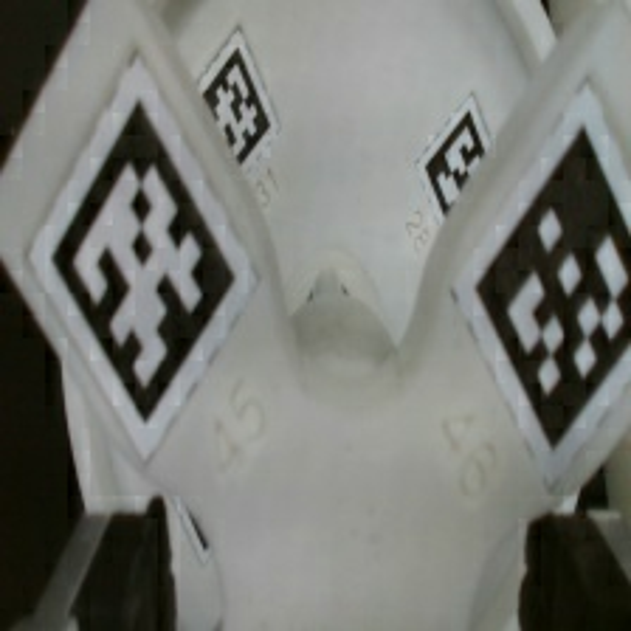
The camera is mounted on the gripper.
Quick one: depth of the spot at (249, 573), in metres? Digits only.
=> 0.075
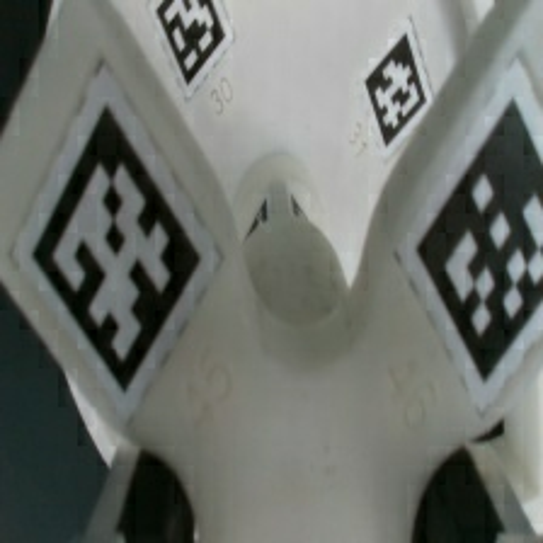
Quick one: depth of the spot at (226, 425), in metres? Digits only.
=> 0.069
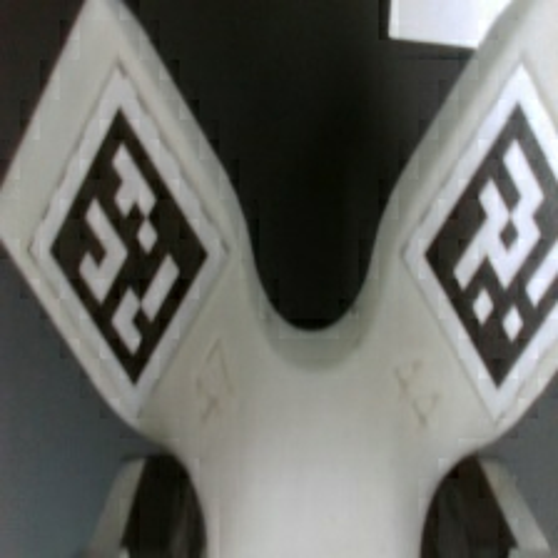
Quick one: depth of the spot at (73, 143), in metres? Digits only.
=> 0.062
